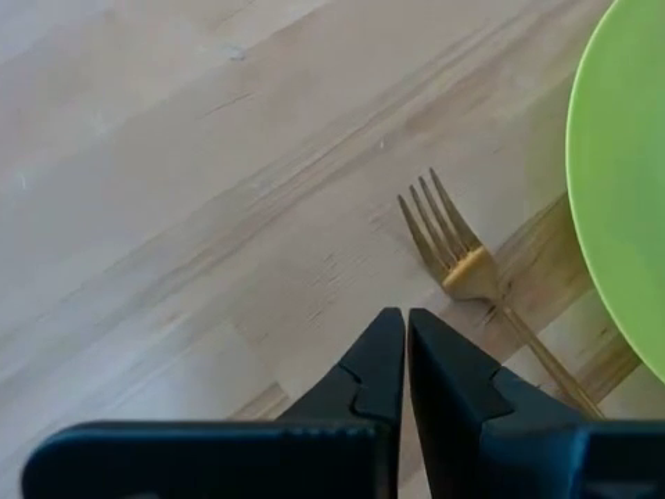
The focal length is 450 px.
the gold fork seen at (473,272) camera range: 19.0 centimetres
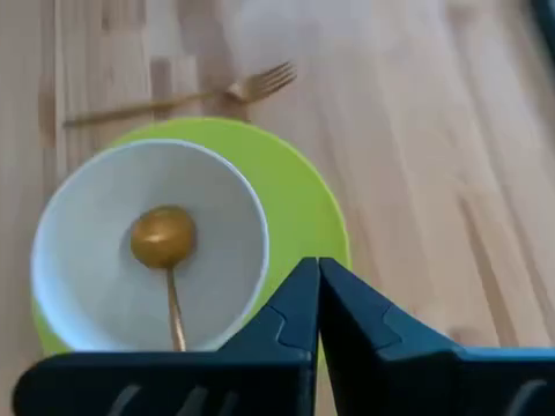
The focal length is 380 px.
the spot at pixel (330,90) camera range: 37.5 centimetres
